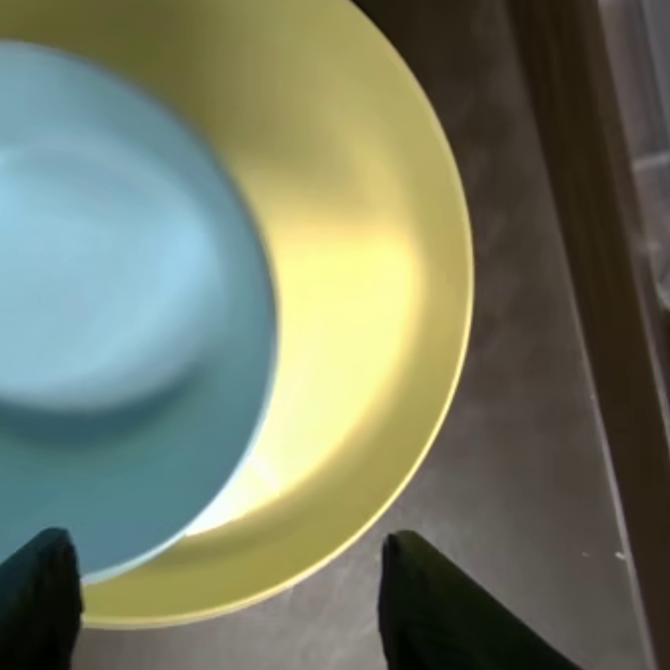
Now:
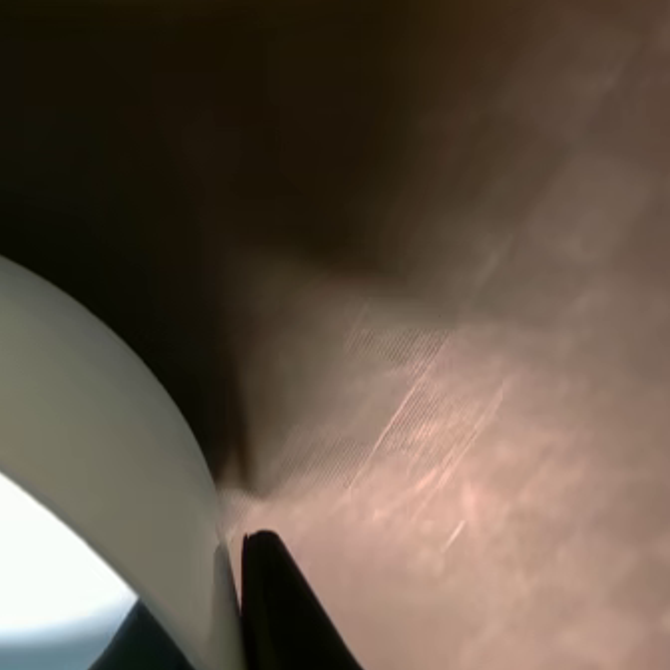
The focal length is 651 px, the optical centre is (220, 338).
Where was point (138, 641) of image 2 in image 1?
on the gripper
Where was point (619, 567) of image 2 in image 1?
out of view
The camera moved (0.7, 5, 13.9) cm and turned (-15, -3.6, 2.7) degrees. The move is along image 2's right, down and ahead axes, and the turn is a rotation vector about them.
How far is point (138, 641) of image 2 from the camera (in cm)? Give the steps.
In image 1: it moves with the camera, so can't triangulate
Estimated depth: about 6.2 cm
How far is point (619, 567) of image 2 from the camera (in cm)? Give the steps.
In image 1: out of view, so can't triangulate
Estimated depth: about 10.7 cm
